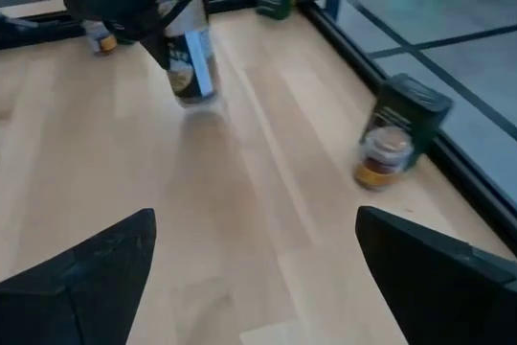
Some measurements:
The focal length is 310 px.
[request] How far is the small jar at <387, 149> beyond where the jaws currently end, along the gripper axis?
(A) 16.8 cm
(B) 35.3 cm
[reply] A
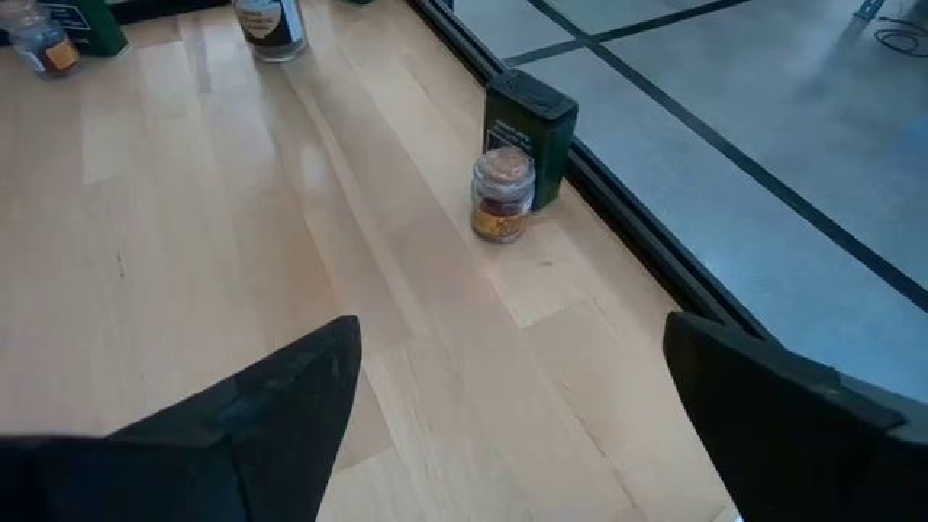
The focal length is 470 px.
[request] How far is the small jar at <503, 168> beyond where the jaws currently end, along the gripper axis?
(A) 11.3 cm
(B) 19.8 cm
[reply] B
